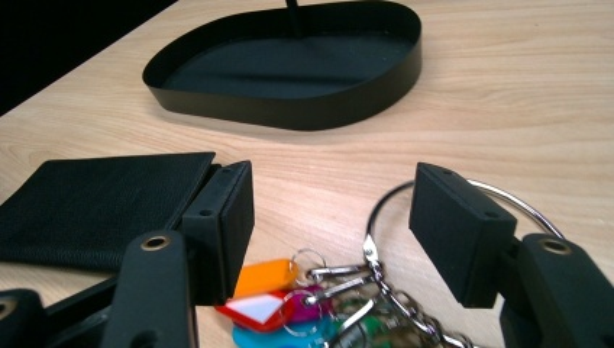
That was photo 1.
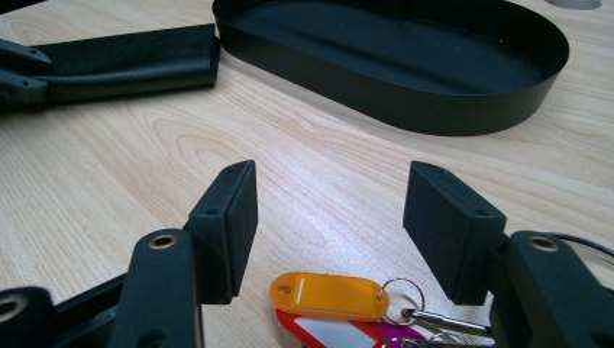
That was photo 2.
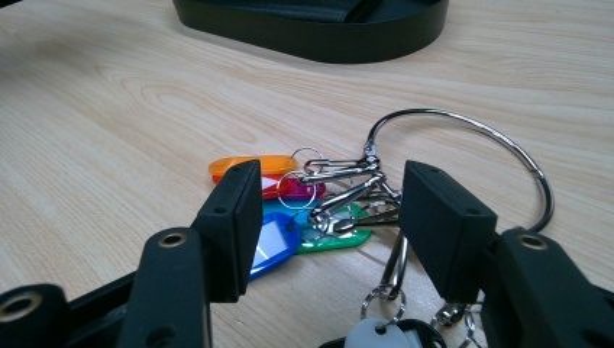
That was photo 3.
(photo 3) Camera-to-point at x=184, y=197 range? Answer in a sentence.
The depth is 166 mm.
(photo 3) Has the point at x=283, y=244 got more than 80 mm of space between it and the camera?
yep
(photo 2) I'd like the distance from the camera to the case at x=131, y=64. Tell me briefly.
Close to 244 mm.
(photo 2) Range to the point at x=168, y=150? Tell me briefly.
201 mm, roughly.
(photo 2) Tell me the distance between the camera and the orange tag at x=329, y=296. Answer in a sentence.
It's roughly 124 mm from the lens.
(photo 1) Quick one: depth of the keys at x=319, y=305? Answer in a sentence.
It's about 133 mm away.
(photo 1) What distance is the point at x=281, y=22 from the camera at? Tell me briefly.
Depth: 355 mm.
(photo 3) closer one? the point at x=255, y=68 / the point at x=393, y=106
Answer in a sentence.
It looks like the point at x=393, y=106 is nearer.
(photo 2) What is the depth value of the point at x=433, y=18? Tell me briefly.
Estimated at 291 mm.
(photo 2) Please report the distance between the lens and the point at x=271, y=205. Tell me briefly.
166 mm, roughly.
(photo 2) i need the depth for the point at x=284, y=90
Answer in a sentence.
The depth is 239 mm.
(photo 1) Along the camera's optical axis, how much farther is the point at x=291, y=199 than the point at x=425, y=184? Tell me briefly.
Just about 98 mm.
